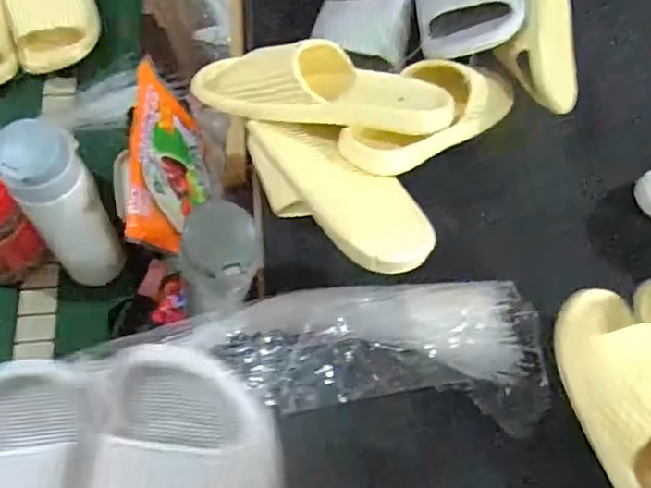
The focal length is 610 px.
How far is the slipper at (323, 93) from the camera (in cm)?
60.9
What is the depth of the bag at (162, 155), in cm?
58.9
